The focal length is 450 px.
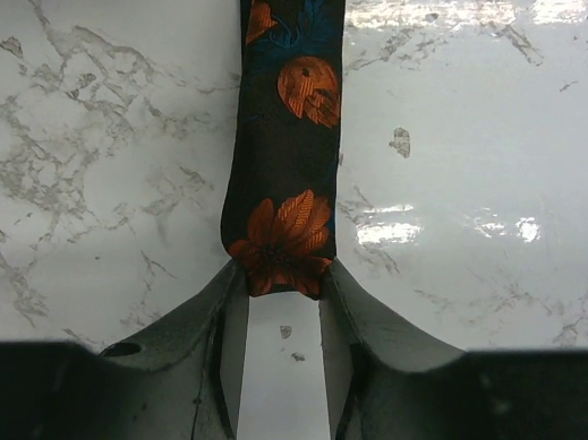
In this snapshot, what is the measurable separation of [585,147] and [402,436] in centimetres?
15.2

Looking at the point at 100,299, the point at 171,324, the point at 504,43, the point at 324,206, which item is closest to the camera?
the point at 171,324

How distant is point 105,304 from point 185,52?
0.104m

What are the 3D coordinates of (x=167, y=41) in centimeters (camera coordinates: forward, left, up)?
(16.1, 4.7, 6.6)

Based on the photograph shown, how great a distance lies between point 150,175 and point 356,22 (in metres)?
0.096

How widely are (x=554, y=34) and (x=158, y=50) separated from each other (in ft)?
0.471

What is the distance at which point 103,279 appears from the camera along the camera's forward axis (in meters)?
0.177

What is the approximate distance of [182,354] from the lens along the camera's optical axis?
72 millimetres

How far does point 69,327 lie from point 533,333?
0.610 feet

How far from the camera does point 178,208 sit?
17.1 cm

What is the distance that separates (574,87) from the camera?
6.29 inches

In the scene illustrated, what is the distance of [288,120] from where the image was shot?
0.135m

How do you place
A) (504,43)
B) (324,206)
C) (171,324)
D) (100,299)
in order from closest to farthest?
(171,324), (324,206), (504,43), (100,299)

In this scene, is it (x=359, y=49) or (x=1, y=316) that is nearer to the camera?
(x=359, y=49)

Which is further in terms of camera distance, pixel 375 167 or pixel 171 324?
pixel 375 167

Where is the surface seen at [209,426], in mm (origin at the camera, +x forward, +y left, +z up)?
(78, 15, -36)

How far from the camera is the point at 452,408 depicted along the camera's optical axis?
40 millimetres

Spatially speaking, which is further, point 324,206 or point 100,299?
point 100,299

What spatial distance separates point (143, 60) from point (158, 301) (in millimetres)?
93

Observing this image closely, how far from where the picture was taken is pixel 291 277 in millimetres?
136

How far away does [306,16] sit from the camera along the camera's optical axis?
0.138 metres

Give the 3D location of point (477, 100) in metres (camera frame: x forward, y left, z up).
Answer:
(0.161, -0.067, 0.044)

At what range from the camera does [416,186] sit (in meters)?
0.167
